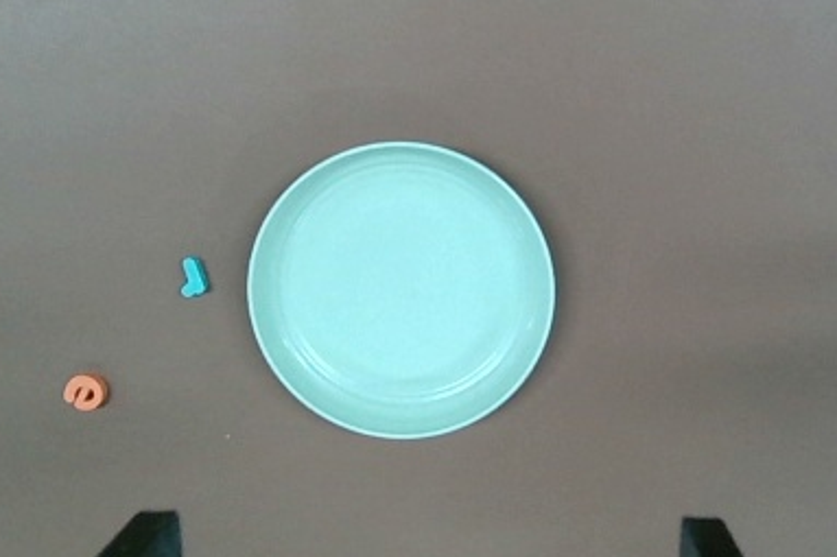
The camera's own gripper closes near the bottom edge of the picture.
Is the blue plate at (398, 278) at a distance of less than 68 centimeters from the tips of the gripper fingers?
Yep.

